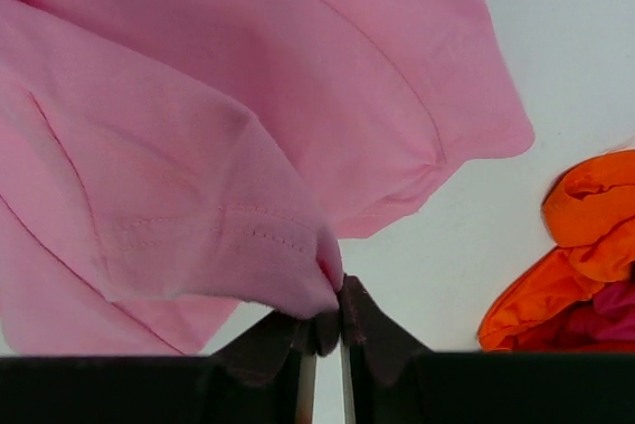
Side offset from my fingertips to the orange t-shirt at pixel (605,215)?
right: 215 mm

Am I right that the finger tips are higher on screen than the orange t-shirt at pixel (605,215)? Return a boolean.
false

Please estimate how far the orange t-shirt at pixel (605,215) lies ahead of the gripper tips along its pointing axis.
143 mm

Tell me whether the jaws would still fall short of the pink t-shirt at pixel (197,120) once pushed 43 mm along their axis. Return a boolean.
true

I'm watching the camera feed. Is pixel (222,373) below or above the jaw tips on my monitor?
below

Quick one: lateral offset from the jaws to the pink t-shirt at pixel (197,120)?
left: 51 mm

